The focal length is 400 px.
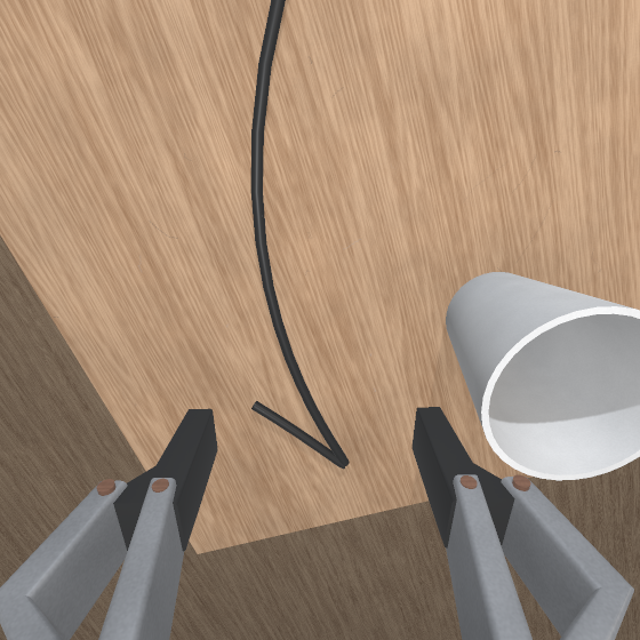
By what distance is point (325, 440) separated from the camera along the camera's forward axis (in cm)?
29.1

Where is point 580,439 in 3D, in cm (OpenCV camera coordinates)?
(12.5, 5.7, 19.0)

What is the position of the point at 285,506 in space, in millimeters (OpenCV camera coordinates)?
(-28, 149, 315)

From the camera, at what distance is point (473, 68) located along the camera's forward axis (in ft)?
0.667

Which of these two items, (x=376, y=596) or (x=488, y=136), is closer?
(x=488, y=136)

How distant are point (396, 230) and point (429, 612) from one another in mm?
2049

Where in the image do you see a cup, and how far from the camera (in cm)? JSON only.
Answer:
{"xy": [554, 378], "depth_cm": 22.2}

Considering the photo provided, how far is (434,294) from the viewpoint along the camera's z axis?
24.8 centimetres

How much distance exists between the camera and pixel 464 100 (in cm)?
20.9

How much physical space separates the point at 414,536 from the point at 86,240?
1.687 metres

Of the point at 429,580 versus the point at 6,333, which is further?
the point at 429,580

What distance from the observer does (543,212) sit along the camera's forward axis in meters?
0.229

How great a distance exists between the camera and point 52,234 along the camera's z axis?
0.779 ft

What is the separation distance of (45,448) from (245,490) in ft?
4.899

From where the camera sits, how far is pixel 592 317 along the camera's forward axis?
196mm

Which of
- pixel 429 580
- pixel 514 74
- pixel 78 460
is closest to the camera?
pixel 514 74

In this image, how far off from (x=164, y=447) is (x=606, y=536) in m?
1.920

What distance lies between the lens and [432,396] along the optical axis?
276 mm
